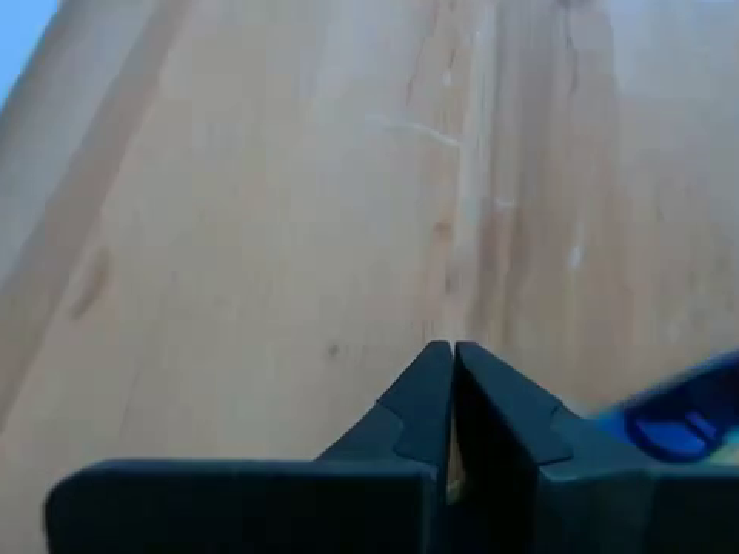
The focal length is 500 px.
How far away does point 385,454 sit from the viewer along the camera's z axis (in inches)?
2.35

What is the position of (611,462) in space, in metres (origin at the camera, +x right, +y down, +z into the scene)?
(0.028, 0.022, 0.056)

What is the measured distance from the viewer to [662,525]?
0.03 metres

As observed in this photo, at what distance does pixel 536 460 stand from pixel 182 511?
0.129 feet

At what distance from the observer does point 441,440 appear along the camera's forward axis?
0.209 ft

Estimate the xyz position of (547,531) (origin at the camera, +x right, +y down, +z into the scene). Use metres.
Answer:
(0.018, 0.026, 0.049)

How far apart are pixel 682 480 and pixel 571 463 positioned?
0.02 metres

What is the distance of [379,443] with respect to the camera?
6.2 centimetres

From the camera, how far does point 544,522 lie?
0.164 ft

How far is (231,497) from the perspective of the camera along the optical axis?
3.5 cm

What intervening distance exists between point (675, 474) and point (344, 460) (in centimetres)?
3.6

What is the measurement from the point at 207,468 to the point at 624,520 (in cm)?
3.1

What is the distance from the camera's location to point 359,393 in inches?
4.99

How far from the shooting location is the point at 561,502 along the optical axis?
0.05 meters

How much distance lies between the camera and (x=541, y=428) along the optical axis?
2.58 inches

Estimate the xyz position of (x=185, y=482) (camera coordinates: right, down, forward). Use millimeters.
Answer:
(-13, 14, 35)
